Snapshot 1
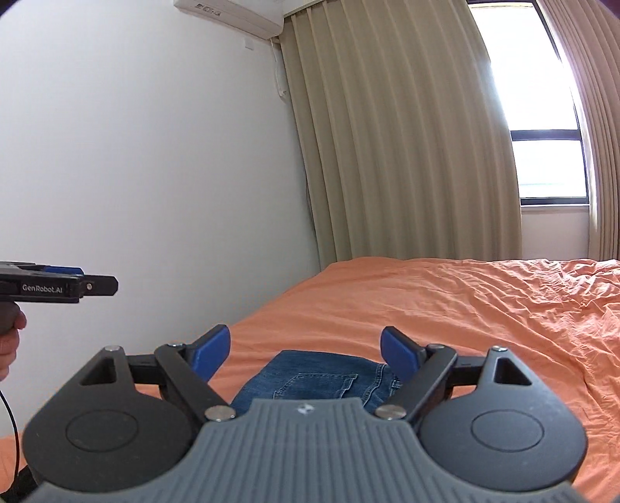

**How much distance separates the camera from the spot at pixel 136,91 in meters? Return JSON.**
{"result_m": 0.92}

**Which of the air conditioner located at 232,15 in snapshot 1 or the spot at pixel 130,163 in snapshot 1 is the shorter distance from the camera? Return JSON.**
{"result": "spot at pixel 130,163 in snapshot 1"}

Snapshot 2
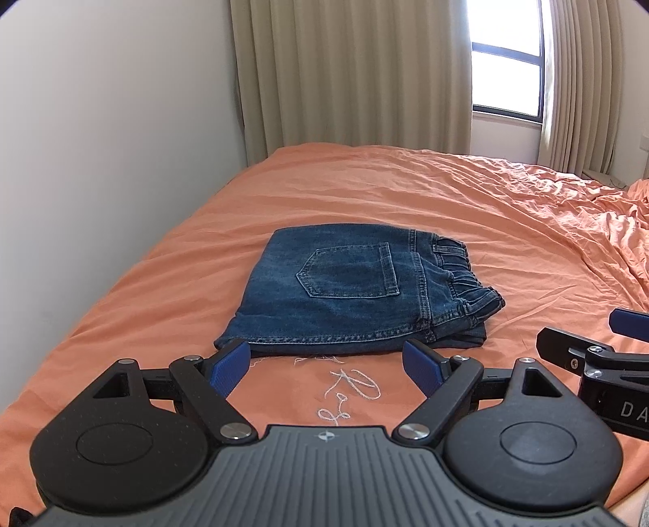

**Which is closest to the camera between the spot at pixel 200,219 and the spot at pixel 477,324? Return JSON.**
{"result": "spot at pixel 477,324"}

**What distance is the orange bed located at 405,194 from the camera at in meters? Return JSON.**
{"result_m": 0.71}

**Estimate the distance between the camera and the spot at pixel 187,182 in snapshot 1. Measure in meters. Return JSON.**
{"result_m": 1.19}

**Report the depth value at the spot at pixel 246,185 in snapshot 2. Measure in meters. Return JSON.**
{"result_m": 0.82}

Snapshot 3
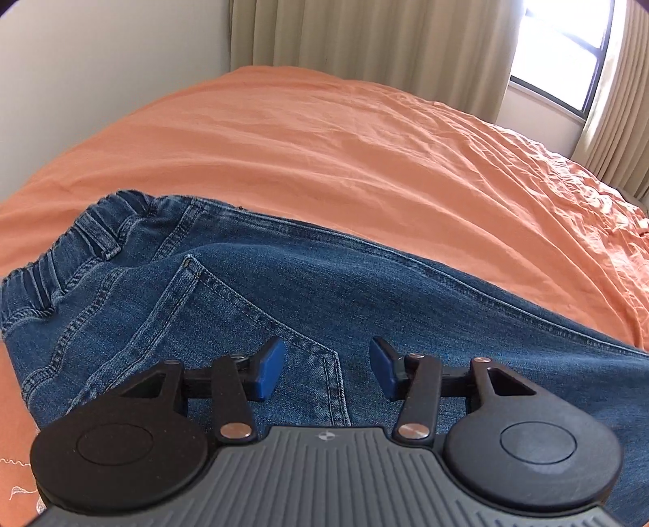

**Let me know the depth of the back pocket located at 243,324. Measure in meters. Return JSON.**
{"result_m": 0.18}

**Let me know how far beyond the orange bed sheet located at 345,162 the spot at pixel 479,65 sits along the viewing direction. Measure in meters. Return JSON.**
{"result_m": 0.63}

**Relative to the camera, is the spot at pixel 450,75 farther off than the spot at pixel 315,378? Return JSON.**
{"result": true}

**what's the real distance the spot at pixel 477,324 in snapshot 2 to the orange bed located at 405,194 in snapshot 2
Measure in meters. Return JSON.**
{"result_m": 0.45}

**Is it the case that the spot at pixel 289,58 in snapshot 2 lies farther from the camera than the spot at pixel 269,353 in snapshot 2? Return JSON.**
{"result": true}

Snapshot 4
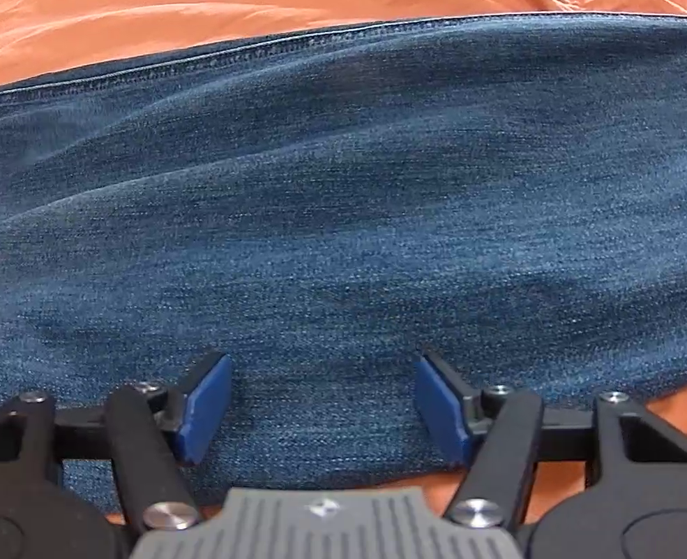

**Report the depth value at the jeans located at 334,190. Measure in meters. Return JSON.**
{"result_m": 0.21}

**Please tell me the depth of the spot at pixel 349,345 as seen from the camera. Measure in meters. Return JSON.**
{"result_m": 0.17}

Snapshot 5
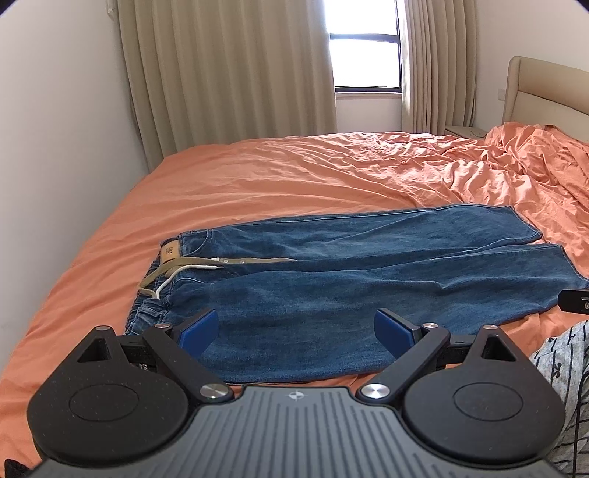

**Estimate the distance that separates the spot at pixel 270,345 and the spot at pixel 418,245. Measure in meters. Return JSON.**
{"result_m": 0.36}

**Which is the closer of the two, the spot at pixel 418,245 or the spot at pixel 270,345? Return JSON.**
{"result": "spot at pixel 270,345"}

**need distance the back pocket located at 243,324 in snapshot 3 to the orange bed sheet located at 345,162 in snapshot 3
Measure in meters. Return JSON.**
{"result_m": 0.27}

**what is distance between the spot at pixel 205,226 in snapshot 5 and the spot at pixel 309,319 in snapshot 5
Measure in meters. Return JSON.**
{"result_m": 0.37}

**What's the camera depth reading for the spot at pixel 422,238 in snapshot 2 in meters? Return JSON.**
{"result_m": 0.46}

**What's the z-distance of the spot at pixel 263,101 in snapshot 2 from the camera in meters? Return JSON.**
{"result_m": 1.60}

